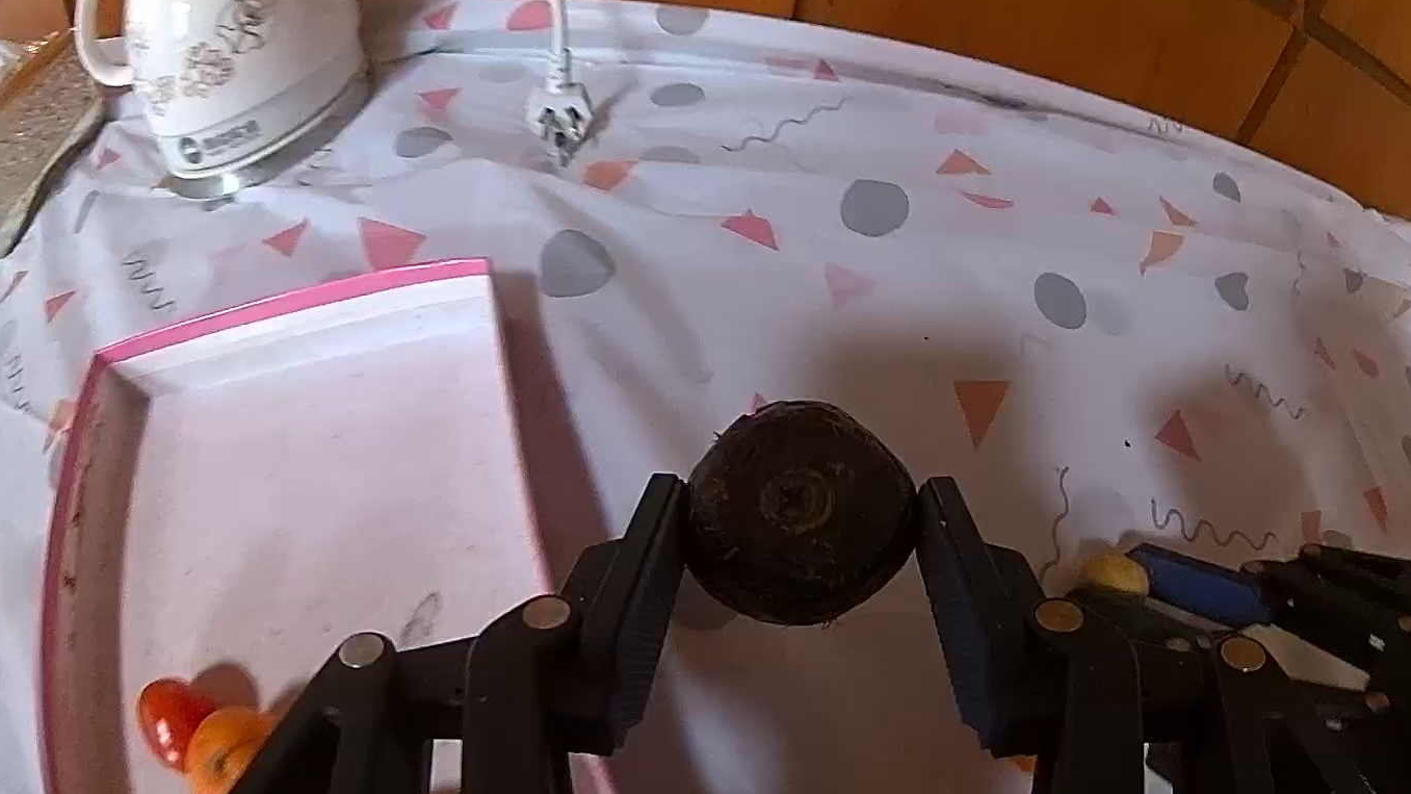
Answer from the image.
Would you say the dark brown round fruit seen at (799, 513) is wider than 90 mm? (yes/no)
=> no
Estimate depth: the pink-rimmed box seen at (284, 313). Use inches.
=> Approximately 6.7 in.
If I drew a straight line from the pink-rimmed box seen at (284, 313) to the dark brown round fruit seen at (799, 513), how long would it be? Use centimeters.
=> It comes to 19.5 cm.
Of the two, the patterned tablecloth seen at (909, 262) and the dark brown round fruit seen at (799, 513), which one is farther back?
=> the patterned tablecloth
